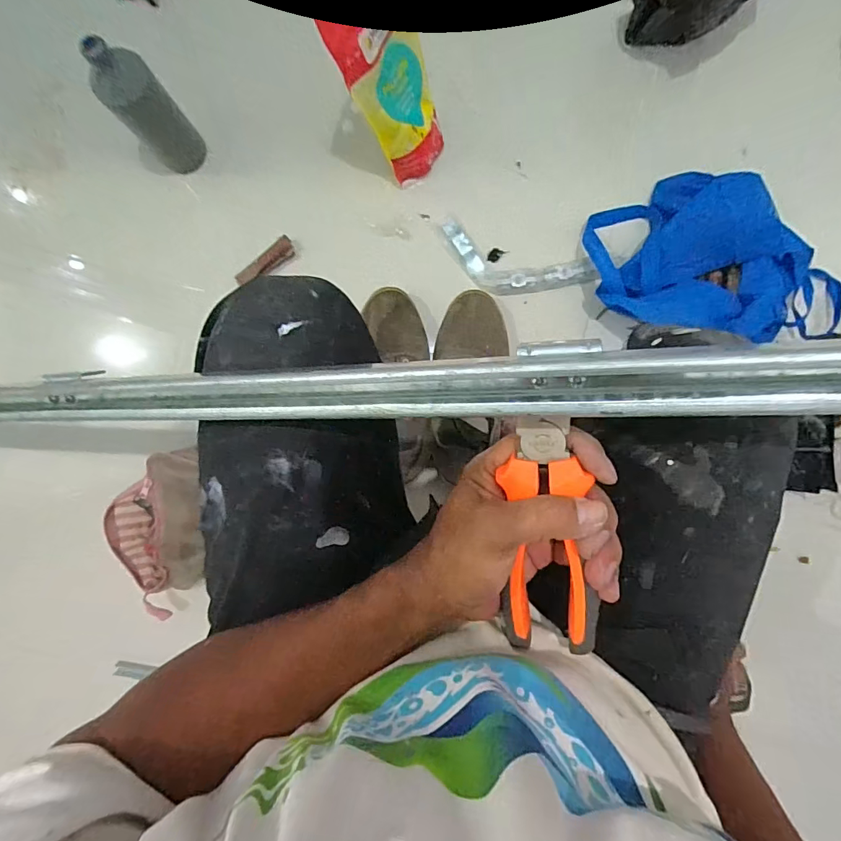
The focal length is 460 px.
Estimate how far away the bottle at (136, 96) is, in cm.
62.8
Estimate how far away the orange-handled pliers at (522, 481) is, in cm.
28.2
